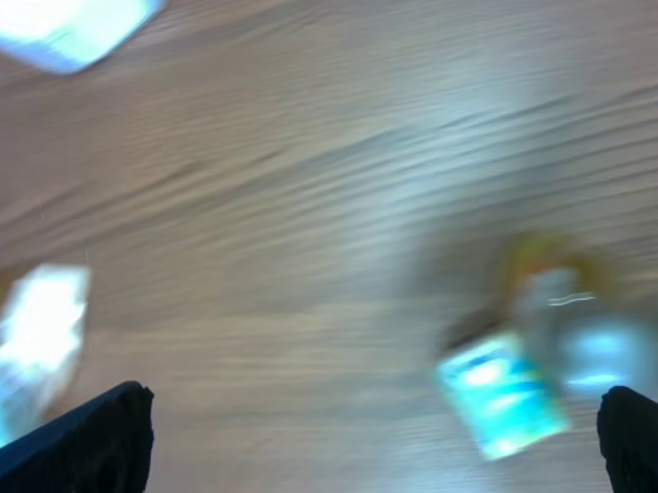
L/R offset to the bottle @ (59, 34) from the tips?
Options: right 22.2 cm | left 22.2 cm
left 22.2 cm

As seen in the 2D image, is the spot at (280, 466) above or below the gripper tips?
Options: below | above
below

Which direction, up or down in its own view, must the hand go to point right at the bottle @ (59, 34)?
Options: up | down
up

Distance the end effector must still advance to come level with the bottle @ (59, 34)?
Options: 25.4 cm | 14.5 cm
25.4 cm

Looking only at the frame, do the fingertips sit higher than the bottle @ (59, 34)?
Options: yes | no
no

